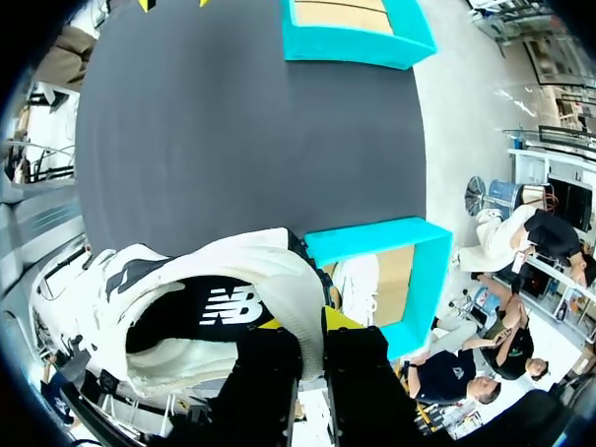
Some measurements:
| closer: the spot at (311,192) or the spot at (298,313) | spot at (298,313) |
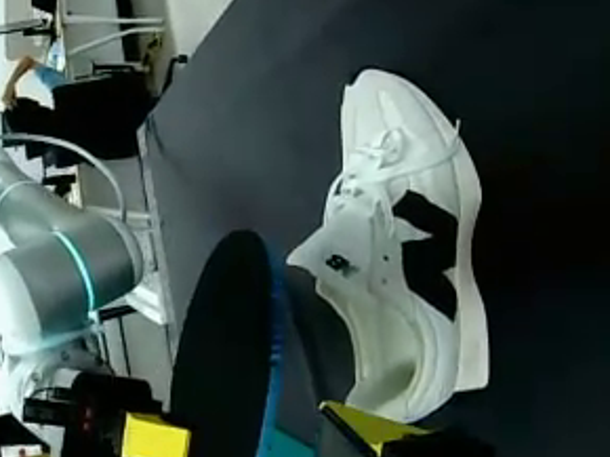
| closer: the spot at (276,445) or the shoe at (398,255) | shoe at (398,255) |
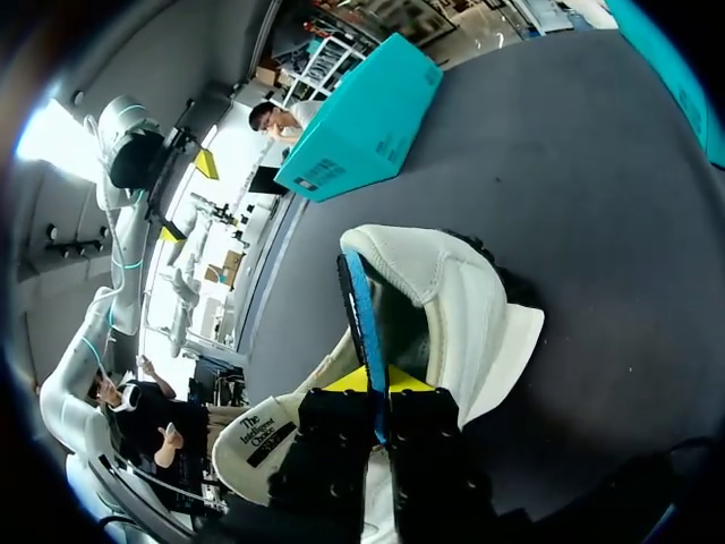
| closer: the spot at (381,160) or the blue-edged insole at (359,306) | blue-edged insole at (359,306) |
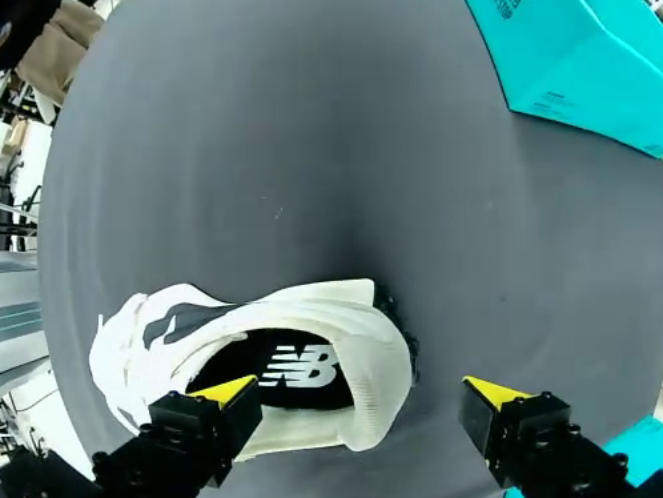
| closer: the dark insole at (294,373) or the spot at (253,446) | spot at (253,446) |
